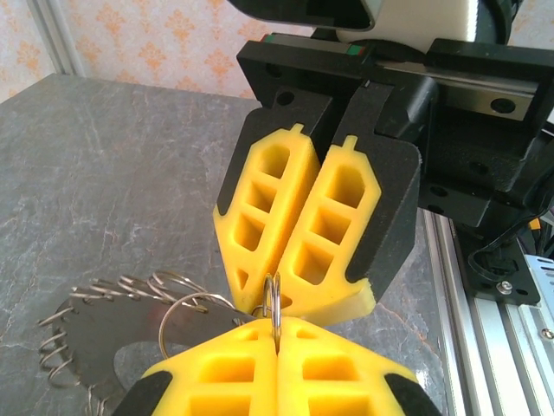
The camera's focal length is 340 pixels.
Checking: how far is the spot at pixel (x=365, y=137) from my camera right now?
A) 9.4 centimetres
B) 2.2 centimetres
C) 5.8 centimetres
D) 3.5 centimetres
A
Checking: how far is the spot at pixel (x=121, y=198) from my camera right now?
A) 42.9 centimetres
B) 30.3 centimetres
A
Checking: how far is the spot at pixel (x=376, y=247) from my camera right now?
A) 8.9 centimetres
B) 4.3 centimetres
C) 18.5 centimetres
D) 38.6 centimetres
A
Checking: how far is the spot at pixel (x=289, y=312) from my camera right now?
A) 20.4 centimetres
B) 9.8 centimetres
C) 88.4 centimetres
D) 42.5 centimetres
B
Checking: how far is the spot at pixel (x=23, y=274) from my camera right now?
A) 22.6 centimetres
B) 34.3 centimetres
B
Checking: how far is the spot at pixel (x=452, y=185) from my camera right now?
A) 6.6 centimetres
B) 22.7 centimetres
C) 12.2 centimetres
C
